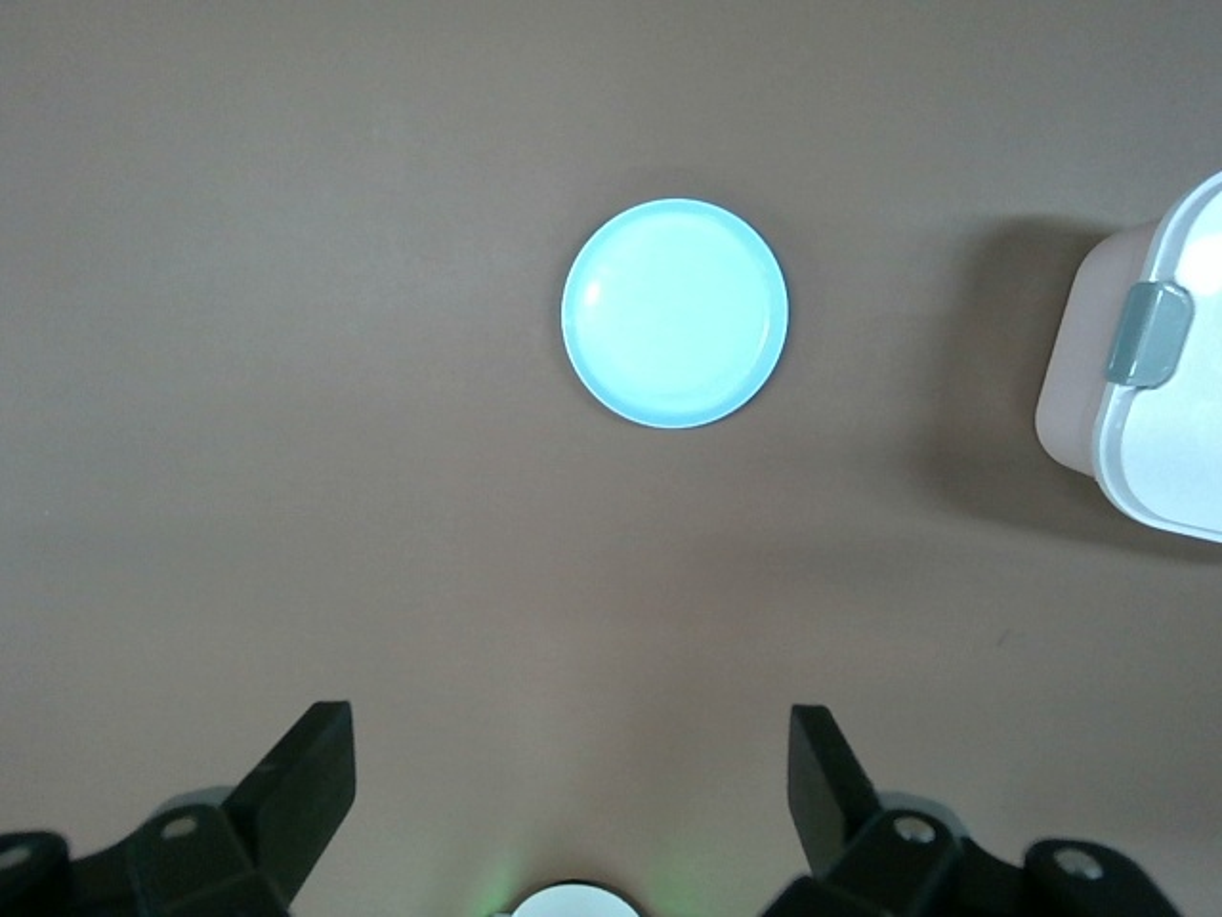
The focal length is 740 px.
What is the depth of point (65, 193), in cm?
63.0
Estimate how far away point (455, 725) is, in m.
0.699
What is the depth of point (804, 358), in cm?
62.7
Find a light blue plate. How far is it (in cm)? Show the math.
Pixel: (676, 304)
Edges: (674, 199), (674, 426)
Span in the image = 426 - 199 = 227 px
Physical span: about 18.4 cm
Depth = focal length * physical span / span in the image = 740 * 18.4 / 227 = 60.0 cm
